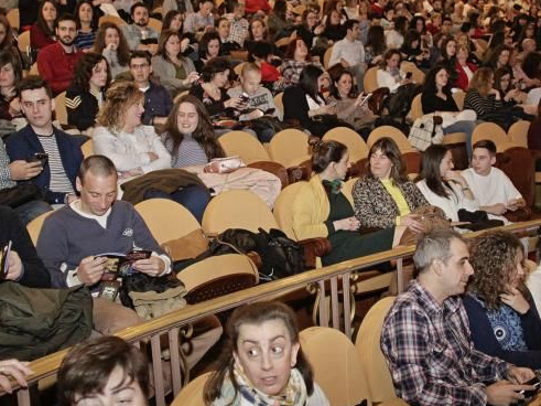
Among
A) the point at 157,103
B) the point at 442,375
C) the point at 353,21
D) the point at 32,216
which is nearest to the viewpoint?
the point at 442,375

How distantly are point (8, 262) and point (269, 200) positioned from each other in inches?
87.9

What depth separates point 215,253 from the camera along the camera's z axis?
2.97 m

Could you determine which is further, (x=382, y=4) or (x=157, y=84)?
(x=382, y=4)

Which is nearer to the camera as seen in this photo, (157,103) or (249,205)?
(249,205)

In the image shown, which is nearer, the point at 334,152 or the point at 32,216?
the point at 32,216

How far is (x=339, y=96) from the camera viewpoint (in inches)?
246

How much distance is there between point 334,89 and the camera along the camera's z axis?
6287 mm

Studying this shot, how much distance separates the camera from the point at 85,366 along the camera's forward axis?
123 cm

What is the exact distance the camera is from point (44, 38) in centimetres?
621

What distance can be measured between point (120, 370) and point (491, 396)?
138 cm

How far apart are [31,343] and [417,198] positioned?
2.52 metres

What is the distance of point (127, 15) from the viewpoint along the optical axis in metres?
7.75

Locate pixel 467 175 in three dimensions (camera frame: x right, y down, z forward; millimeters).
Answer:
(1282, -174, 4499)

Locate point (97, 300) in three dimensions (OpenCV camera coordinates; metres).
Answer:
(-0.59, 0.33, 2.41)

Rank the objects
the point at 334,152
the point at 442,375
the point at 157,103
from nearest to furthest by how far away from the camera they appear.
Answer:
the point at 442,375 < the point at 334,152 < the point at 157,103

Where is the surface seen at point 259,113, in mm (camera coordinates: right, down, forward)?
(-79, -673, 5304)

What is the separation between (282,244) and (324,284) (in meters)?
0.64

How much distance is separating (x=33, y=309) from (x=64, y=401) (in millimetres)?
780

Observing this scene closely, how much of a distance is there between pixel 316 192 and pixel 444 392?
1.73 meters

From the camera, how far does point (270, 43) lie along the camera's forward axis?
750 cm

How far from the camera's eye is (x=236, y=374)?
159 centimetres

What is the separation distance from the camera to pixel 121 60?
17.9 ft
